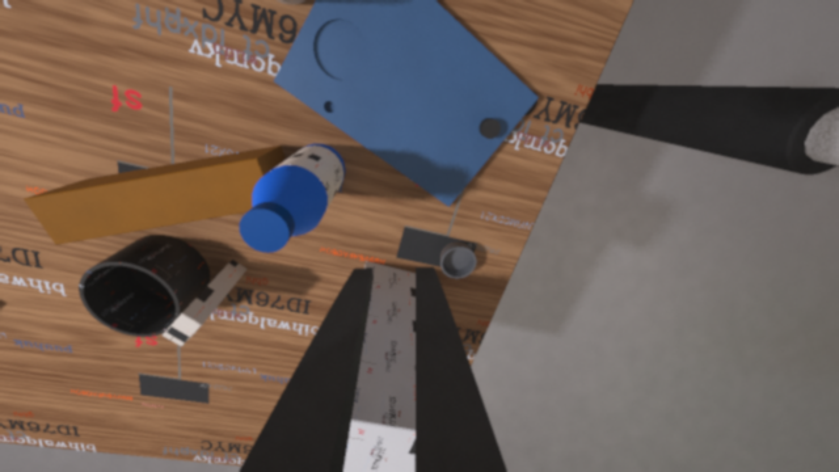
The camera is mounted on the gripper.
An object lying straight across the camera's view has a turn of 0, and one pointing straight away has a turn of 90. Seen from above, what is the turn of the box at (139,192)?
About 9°.
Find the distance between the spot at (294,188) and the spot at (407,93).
About 15.5 cm.
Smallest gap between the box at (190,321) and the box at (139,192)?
About 7.2 cm.
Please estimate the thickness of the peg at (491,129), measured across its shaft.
About 1.9 cm.
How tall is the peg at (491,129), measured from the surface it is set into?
About 1.2 cm.
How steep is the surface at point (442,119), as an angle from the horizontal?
About 0°.
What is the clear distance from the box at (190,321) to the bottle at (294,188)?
About 13.1 cm.
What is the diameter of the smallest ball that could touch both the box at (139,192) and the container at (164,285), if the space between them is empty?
About 2.6 cm.
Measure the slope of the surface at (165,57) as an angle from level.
About 0°.
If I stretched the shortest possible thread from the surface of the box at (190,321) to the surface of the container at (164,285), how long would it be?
About 0.6 cm.
